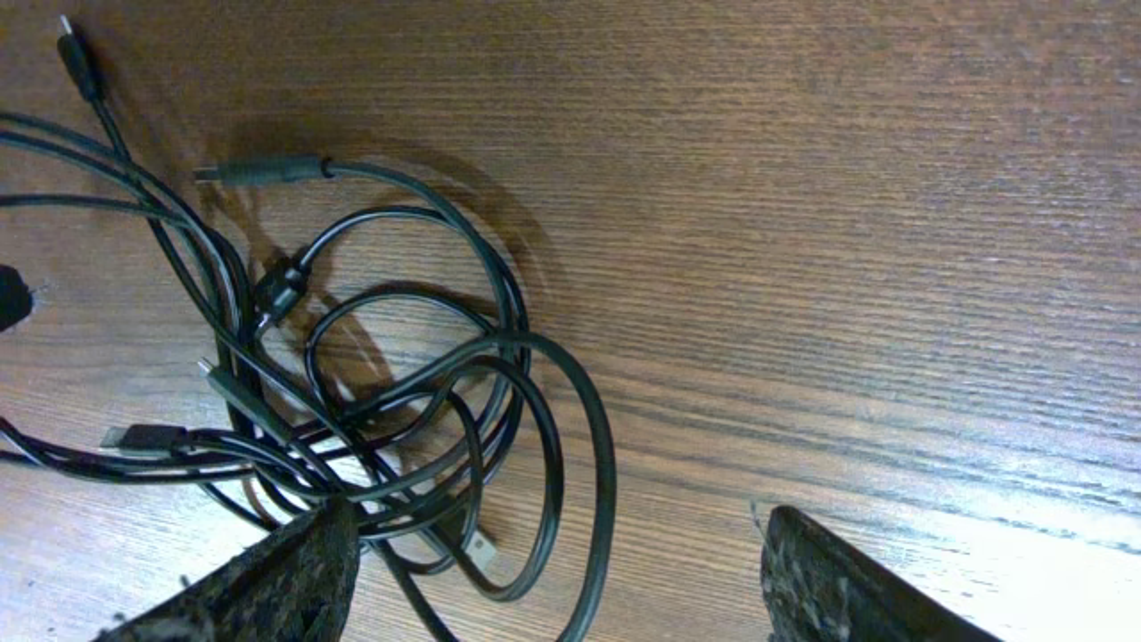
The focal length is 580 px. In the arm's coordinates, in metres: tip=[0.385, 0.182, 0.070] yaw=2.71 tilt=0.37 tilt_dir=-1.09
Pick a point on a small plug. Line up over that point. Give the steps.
Small plug: at (73, 47)
Spot straight below the gripper: (645, 386)
Gap right in the picture ≈ -0.200 m
Gap up in the picture ≈ 0.105 m
Picture right, in the arm's axes = (cos(yaw), sin(yaw)) = (cos(2.71), sin(2.71)) = (-0.908, 0.418)
Picture up, in the arm's axes = (-sin(yaw), cos(yaw)) = (-0.418, -0.908)
Move = gap right · picture right + gap up · picture up = -0.200 · (-0.908, 0.418) + 0.105 · (-0.418, -0.908) = (0.138, -0.179) m
New position = tip + move = (0.385, 0.182) + (0.138, -0.179) = (0.523, 0.003) m
Distance to move = √(0.138² + (-0.179)²) = 0.226 m
Already lined up (within 0.02 m)? 0.226 ≥ 0.02, so no
